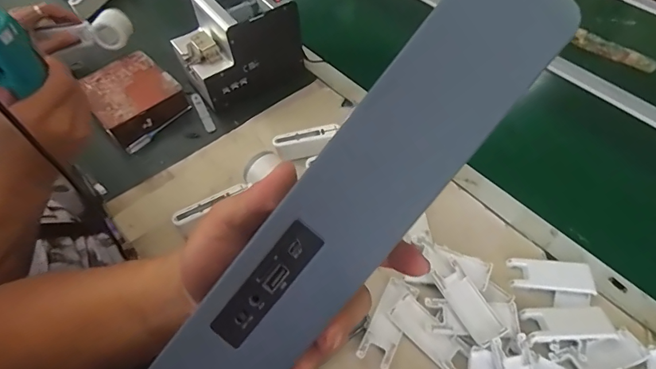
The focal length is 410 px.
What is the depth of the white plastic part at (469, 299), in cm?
48.5
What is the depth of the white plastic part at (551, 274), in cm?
52.0
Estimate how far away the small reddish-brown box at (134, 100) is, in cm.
68.9
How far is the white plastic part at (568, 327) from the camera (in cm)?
47.7
